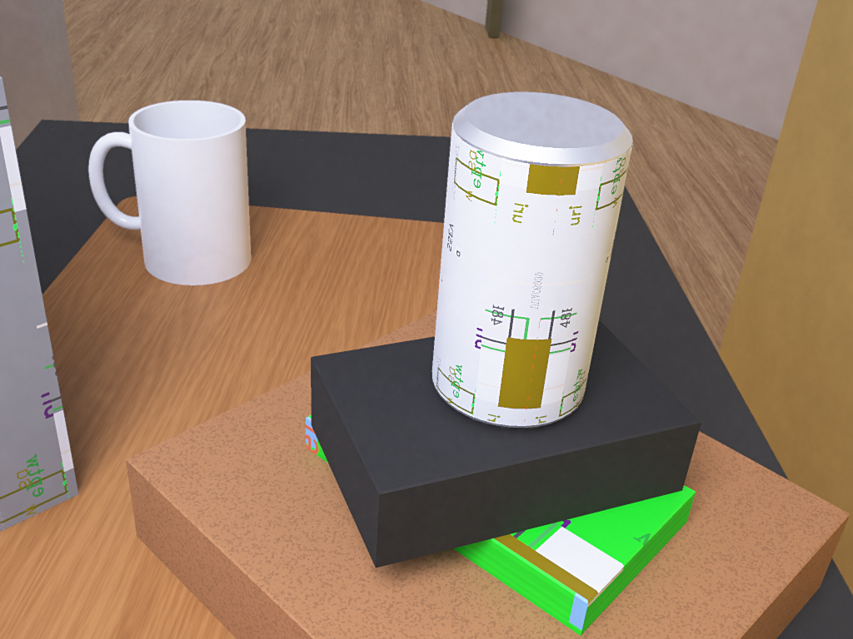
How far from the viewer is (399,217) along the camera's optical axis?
79.5 cm

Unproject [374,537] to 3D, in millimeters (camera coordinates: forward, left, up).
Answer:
(358, 20, -84)

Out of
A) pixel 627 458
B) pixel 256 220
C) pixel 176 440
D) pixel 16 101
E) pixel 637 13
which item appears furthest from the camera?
pixel 637 13

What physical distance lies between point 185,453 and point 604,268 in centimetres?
22.2

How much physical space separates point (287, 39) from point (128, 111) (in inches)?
35.48

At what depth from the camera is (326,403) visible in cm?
39.8

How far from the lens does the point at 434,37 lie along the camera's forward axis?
3542 mm

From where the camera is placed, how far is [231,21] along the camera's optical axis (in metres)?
3.550

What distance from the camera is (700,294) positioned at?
1.974 meters

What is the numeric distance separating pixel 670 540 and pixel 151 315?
387 mm

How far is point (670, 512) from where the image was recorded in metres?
0.401

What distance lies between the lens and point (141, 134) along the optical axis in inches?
24.55

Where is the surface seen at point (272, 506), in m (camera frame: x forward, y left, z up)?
(0.418, 0.069, -0.084)

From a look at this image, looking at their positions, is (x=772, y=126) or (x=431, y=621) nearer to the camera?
(x=431, y=621)

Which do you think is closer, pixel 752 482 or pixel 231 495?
pixel 231 495

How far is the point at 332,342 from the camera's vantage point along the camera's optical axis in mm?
625

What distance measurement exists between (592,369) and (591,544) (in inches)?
3.13
